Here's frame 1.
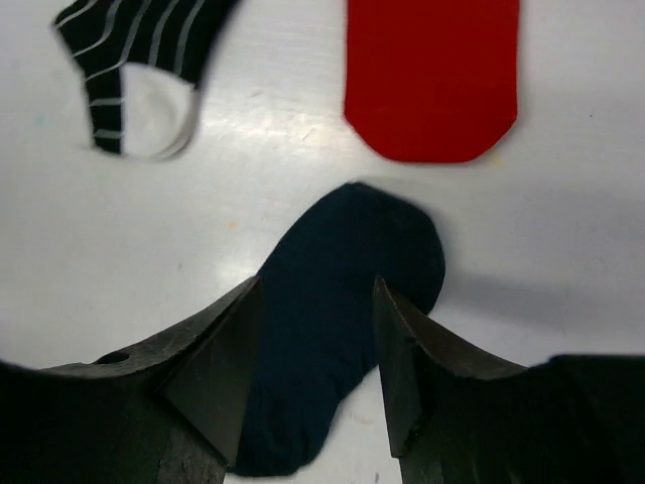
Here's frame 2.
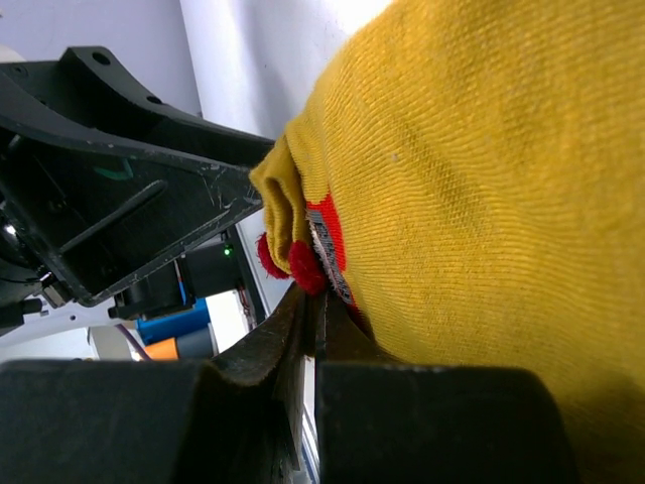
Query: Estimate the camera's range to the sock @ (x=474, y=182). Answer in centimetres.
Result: Approximately 6.1 cm
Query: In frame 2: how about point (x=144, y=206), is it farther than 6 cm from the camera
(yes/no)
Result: Yes
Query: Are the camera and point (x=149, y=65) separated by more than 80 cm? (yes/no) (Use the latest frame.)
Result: No
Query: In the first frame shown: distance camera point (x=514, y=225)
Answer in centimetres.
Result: Approximately 19.1 cm
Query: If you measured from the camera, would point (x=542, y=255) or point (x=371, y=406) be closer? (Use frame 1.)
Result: Point (x=542, y=255)
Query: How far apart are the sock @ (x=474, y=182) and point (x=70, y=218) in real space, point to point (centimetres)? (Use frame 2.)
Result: Approximately 15.1 cm
